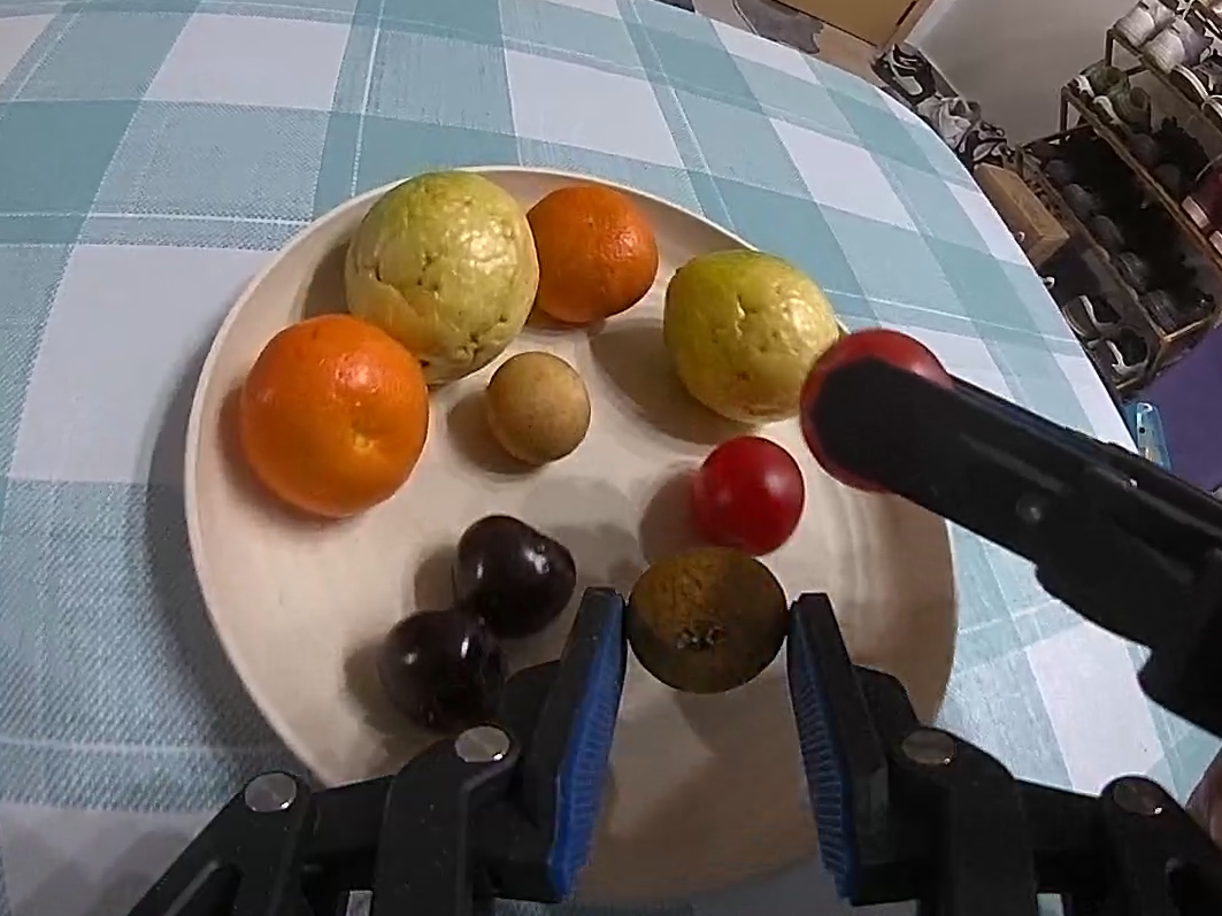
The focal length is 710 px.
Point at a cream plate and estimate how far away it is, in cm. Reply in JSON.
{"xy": [261, 566], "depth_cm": 13.7}
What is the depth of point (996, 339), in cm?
39.3
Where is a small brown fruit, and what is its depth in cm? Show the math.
Position in the image: (709, 633)
Opposite edges: (706, 547), (706, 694)
Apparent size = 694 - 547 = 147 px
Physical size ≈ 2.9 cm
Distance from the camera = focal length × physical size / apparent size = 710 × 2.9 / 147 = 14.0 cm
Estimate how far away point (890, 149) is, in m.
0.484
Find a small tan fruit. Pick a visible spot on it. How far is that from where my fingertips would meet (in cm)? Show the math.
Where the fingertips would meet: at (707, 614), depth ≈ 13.1 cm
Small tan fruit: at (538, 407), depth ≈ 18.1 cm
Ahead = object depth - fingertip depth = 18.1 - 13.1 = 5.0 cm
Right of the fingertips ≈ -4.4 cm
Down from the fingertips ≈ -4.1 cm
Total distance = √(ahead² + right² + down²) = √(5.0² + (-4.4)² + (-4.1)²) = 7.8 cm
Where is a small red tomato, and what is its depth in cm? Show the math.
Position in the image: (746, 493)
Opposite edges: (691, 479), (804, 509)
Apparent size = √((804 - 691)² + (509 - 479)²) = 117 px
Physical size ≈ 3.3 cm
Distance from the camera = focal length × physical size / apparent size = 710 × 3.3 / 117 = 20.0 cm
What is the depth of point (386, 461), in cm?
14.6
